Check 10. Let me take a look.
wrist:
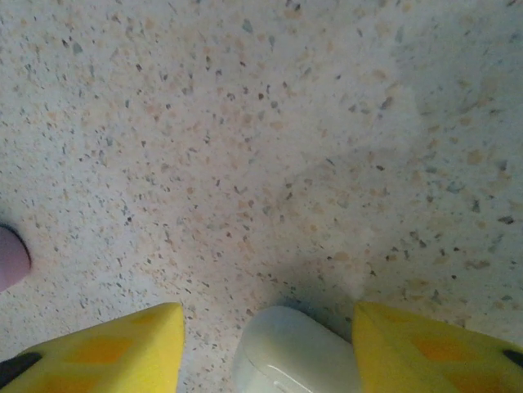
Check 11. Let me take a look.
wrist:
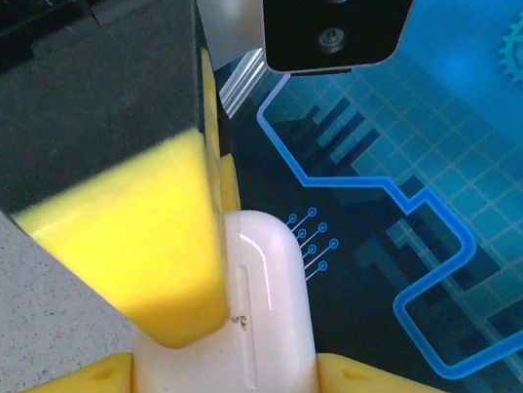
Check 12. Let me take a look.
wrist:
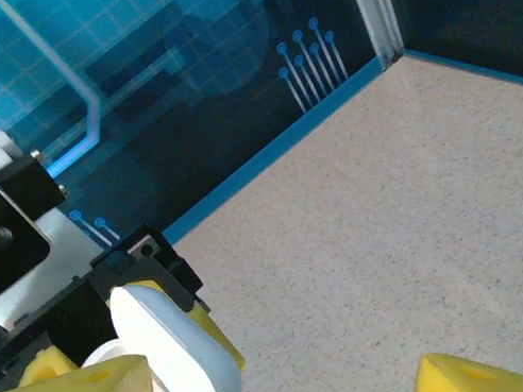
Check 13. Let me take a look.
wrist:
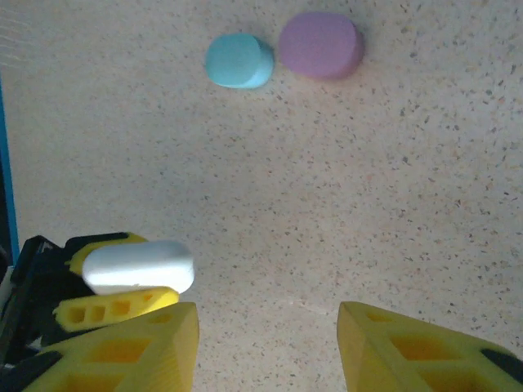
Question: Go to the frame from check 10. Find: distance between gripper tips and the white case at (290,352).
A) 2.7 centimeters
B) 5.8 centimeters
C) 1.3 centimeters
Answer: C

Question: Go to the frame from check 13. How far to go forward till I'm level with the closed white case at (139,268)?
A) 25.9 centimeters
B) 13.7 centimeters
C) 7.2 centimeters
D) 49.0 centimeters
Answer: C

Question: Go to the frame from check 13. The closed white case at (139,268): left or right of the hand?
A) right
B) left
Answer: B

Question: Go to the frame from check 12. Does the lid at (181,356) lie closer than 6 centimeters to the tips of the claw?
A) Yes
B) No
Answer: A

